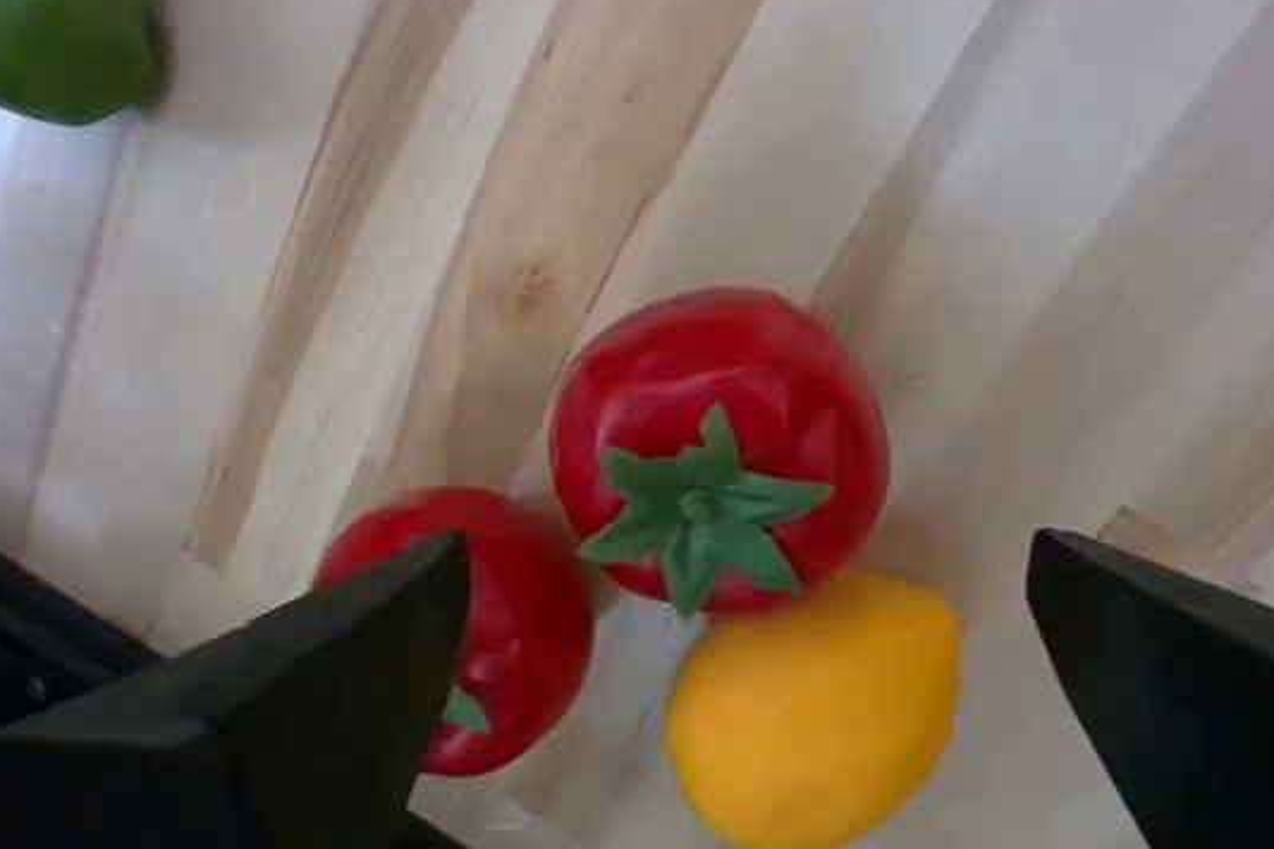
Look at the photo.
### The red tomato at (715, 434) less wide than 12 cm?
Yes

